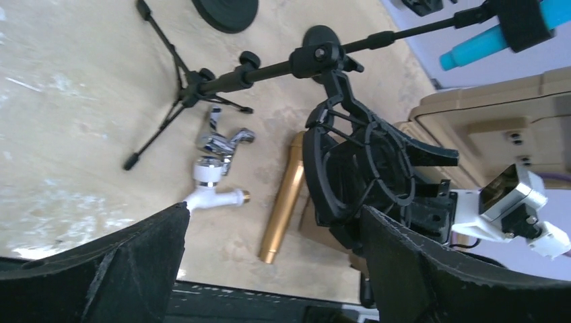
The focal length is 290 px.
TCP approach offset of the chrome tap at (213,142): 20 cm
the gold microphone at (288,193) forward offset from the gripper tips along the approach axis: 21 cm
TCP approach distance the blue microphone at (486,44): 28 cm
